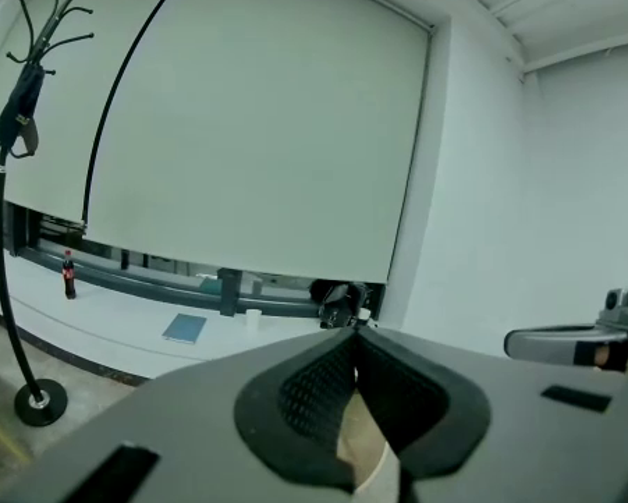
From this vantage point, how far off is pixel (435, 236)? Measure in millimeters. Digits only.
1020
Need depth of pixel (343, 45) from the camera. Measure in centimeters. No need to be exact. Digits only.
87
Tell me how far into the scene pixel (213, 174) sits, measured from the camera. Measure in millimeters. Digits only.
943
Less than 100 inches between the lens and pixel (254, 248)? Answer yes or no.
yes
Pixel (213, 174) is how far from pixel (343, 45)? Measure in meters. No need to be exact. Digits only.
1.02
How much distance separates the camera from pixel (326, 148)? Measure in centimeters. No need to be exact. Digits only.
101
